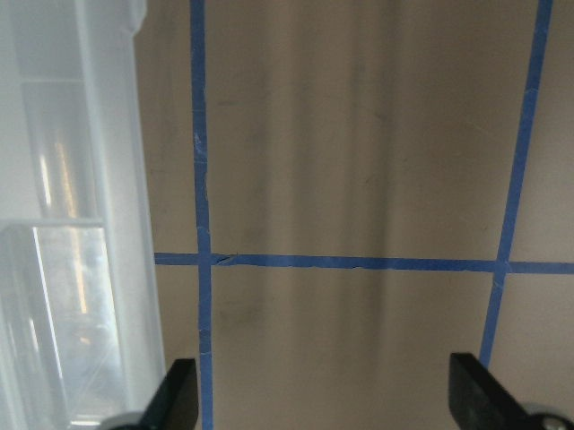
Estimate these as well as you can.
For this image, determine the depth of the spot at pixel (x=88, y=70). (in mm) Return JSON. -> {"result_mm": 280}
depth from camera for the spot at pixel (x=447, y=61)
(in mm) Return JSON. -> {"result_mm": 293}
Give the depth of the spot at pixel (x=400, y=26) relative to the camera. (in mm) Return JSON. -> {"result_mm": 286}
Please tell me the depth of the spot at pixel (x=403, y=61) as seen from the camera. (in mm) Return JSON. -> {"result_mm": 292}
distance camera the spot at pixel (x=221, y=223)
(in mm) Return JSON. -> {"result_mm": 321}
